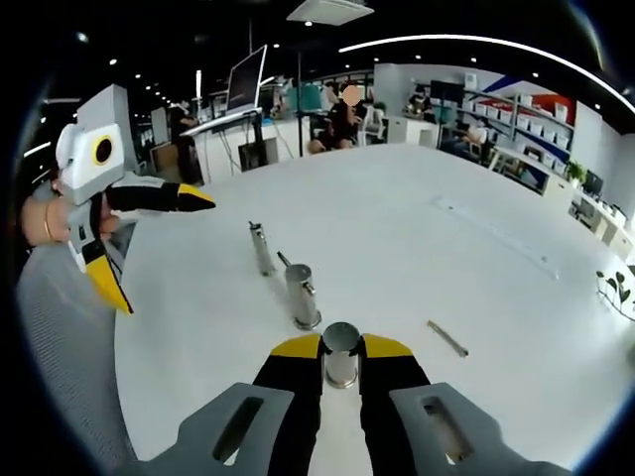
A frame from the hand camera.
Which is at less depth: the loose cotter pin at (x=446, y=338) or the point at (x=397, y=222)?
The loose cotter pin at (x=446, y=338)

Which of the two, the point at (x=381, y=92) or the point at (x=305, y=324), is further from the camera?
The point at (x=381, y=92)

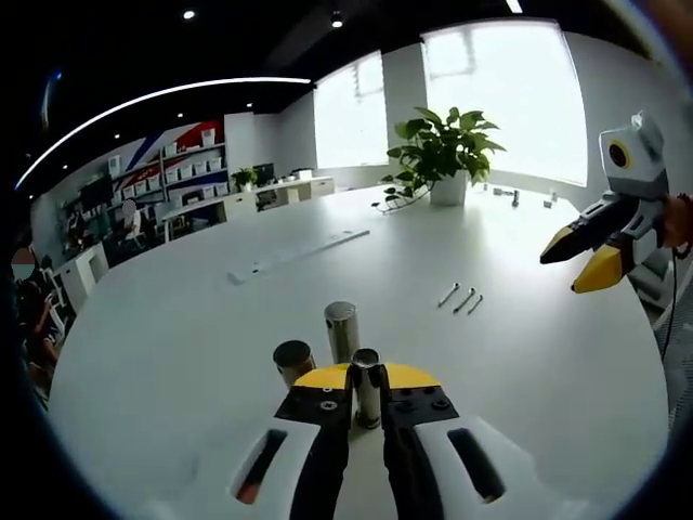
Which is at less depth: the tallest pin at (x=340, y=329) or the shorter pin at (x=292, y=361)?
The shorter pin

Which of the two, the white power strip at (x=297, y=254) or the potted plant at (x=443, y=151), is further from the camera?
The potted plant

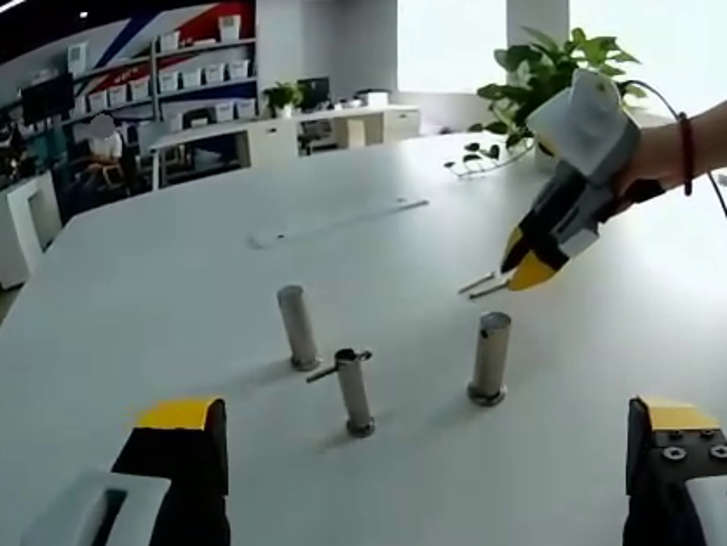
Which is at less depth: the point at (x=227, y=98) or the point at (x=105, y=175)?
The point at (x=105, y=175)

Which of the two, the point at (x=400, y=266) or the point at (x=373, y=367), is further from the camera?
The point at (x=400, y=266)

